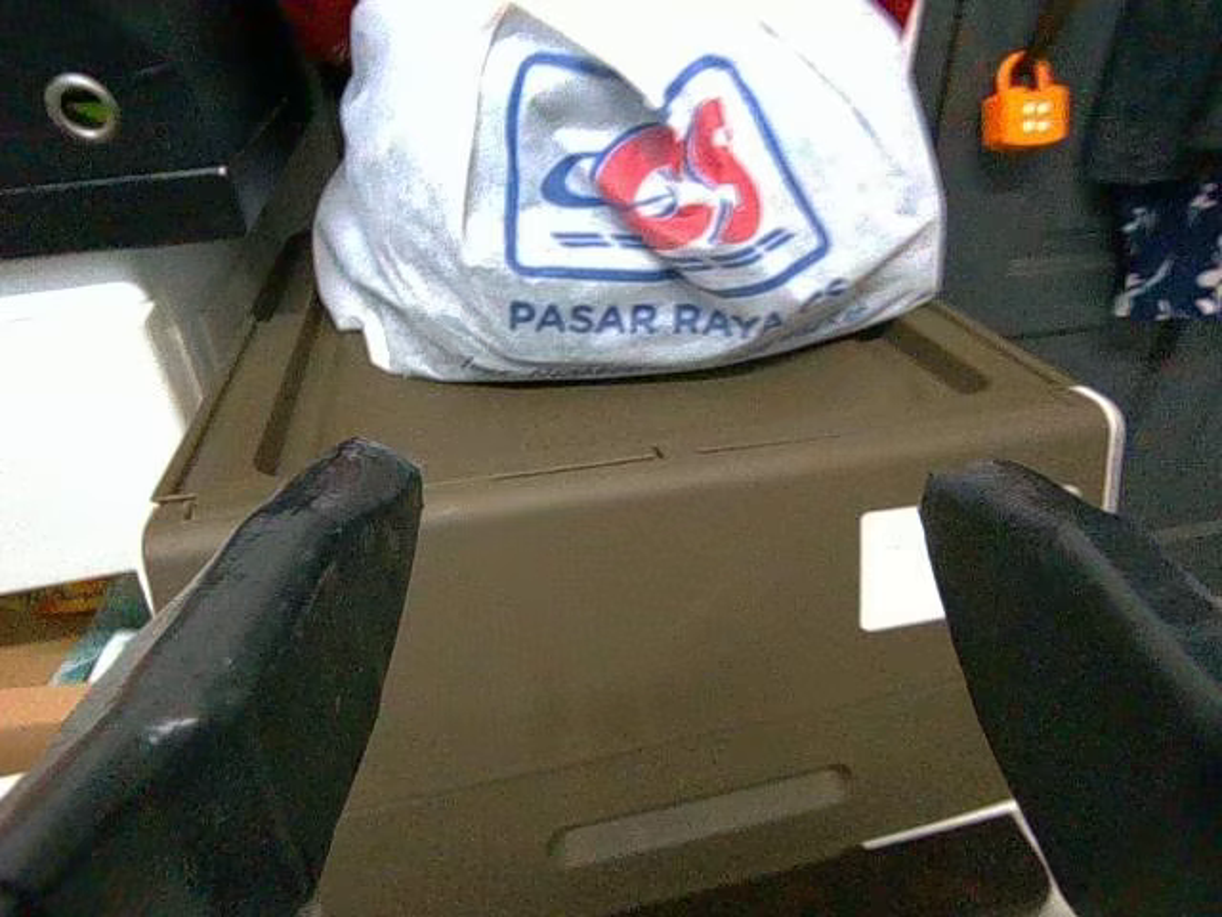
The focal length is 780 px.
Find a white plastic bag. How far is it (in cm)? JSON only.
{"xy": [631, 186], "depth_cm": 33.6}
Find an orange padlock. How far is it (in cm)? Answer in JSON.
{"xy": [1020, 119], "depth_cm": 67.3}
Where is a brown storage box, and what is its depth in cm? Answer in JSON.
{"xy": [642, 705], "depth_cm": 30.9}
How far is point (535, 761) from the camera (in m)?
0.31
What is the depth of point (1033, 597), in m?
0.08
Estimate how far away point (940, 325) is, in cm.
40.5
